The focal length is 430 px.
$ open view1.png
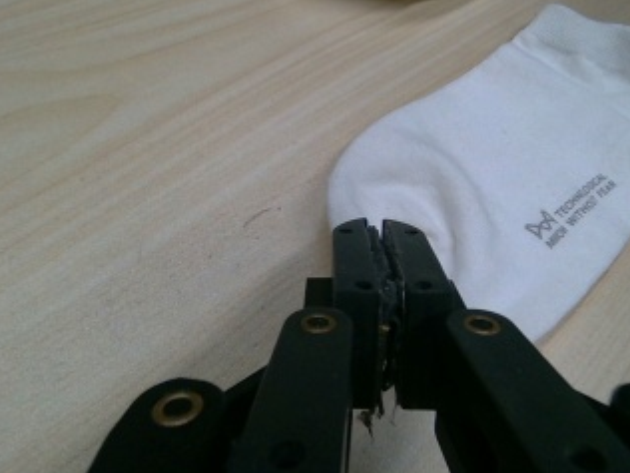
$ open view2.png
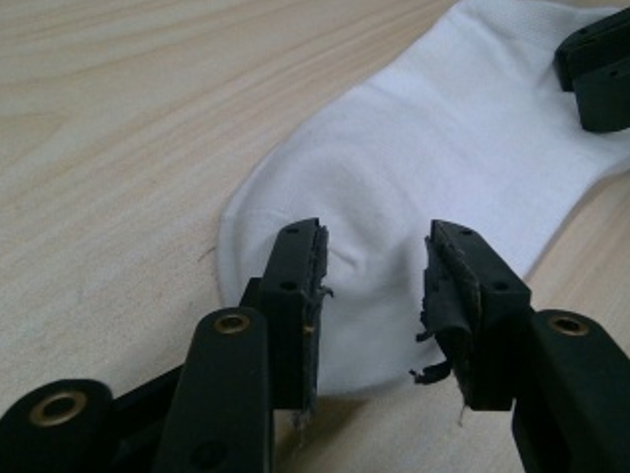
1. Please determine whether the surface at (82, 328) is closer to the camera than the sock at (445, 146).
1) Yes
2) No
1
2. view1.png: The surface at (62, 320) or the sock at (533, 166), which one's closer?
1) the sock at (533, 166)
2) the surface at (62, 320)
2
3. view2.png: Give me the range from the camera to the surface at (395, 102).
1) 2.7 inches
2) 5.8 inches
2
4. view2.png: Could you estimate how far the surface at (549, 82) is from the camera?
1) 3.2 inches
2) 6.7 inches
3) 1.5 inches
2
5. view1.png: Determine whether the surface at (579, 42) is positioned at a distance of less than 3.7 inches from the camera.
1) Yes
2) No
2
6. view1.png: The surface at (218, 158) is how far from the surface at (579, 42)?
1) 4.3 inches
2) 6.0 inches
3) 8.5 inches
2
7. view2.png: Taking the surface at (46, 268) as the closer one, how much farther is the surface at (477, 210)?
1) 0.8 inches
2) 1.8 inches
1
